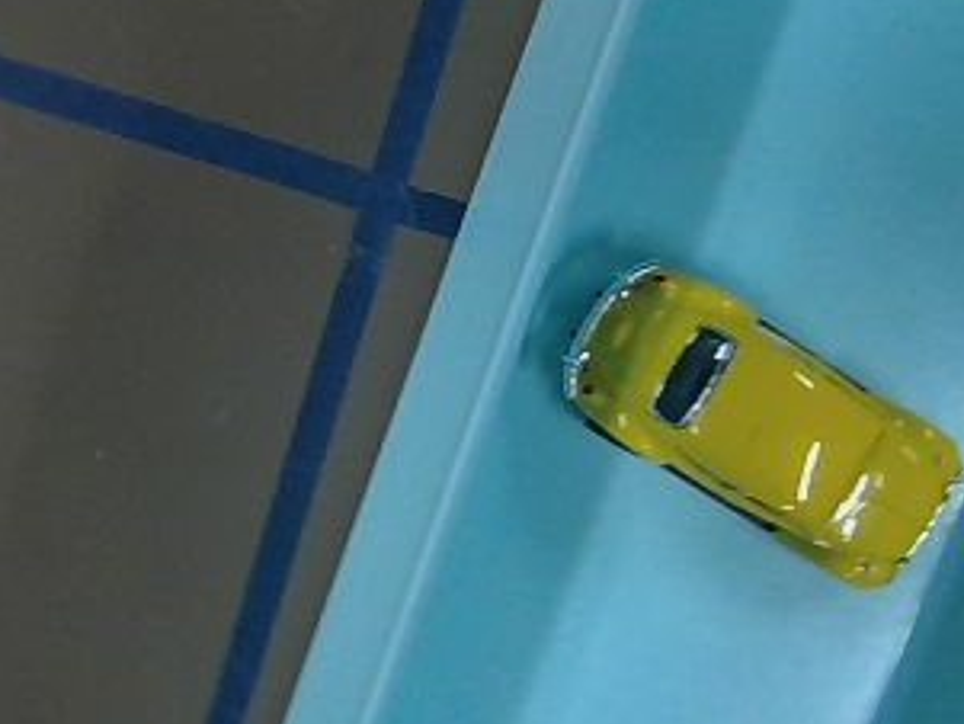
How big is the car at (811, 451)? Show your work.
True span ≈ 10.4 cm
Opposite edges: (586, 315), (934, 525)
Apparent span = √((934 - 586)² + (525 - 315)²) = 406 px
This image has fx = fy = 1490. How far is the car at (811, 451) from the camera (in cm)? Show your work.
Distance = focal length · true span / apparent span = 1490 · 10.4 / 406 = 38.2 cm
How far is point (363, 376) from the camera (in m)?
0.385
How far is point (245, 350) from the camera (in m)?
0.379
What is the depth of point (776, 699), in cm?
41.5
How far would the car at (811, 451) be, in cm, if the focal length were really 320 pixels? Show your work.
Distance = focal length · true span / apparent span = 320 · 10.4 / 406 = 8.2 cm
